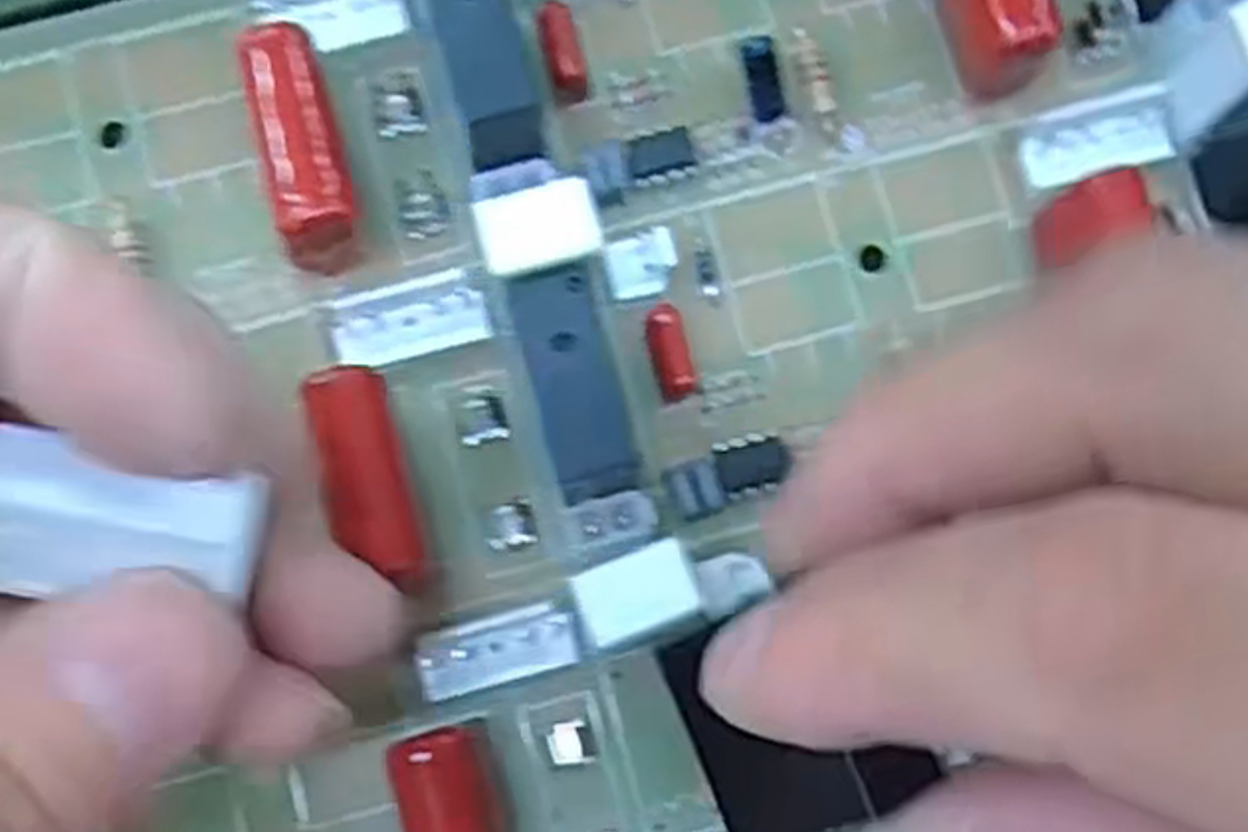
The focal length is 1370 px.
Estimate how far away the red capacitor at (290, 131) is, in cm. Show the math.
Edges: (268, 21), (331, 271)
Real size ≈ 3.4 cm
Apparent size = √((331 - 268)² + (271 - 21)²) = 258 px
Depth = focal length · real size / apparent size = 1370 · 3.4 / 258 = 18.1 cm
